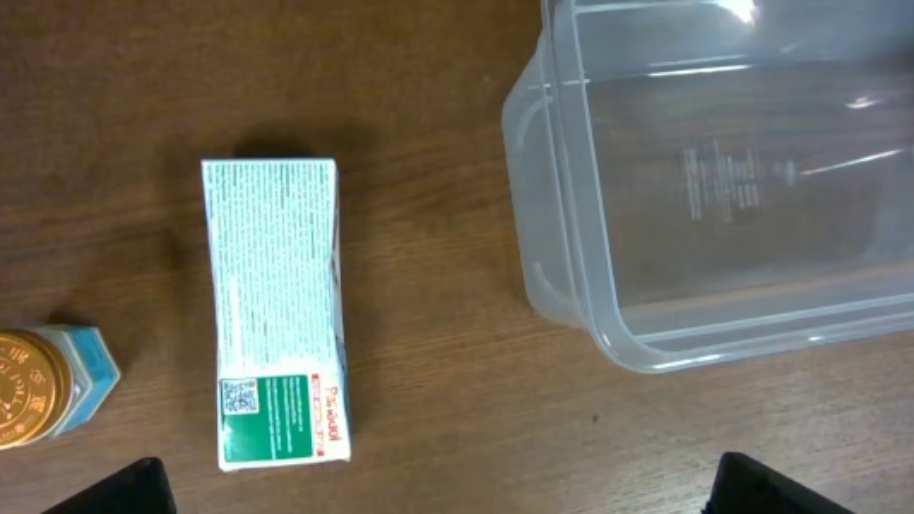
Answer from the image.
sideways move to the gold lid @ <2, 379>	Left 14.4 cm
the white-and-green carton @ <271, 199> ahead of fingertips along the gripper's axis	13.6 cm
forward distance from the gripper tips along the tool axis to the gold lid @ <2, 379>	7.7 cm
the white-and-green carton side-to-side offset relative to the gripper	Left 6.7 cm
